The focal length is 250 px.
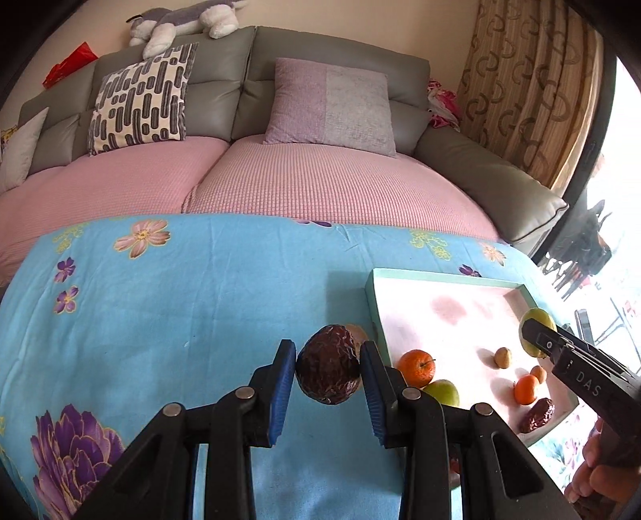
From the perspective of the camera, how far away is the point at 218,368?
186 millimetres

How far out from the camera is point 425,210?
475mm

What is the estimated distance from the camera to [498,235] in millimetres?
530

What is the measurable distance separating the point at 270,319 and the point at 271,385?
0.154 metres

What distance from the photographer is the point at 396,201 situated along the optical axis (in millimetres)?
463

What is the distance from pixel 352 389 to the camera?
0.114 m

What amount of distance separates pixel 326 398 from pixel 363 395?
3.94 inches

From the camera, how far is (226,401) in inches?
2.76

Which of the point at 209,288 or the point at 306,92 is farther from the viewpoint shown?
the point at 306,92

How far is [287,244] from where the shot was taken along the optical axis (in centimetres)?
30.7

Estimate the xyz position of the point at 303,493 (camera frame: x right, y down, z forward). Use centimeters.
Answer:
(-1.6, 15.1, 12.8)

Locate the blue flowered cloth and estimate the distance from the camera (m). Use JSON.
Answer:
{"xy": [180, 304], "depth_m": 0.216}

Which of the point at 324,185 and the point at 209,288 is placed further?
the point at 324,185

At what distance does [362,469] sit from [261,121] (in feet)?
3.030

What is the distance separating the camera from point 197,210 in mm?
375

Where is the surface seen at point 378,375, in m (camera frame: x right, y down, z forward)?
(0.020, 0.035, 0.087)

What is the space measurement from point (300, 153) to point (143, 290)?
19.11 inches

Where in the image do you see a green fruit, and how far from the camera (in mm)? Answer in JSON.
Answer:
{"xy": [443, 392], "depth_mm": 169}

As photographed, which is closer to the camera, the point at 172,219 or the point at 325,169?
the point at 172,219

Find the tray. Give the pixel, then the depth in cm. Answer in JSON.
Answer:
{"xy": [375, 304], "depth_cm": 23.8}
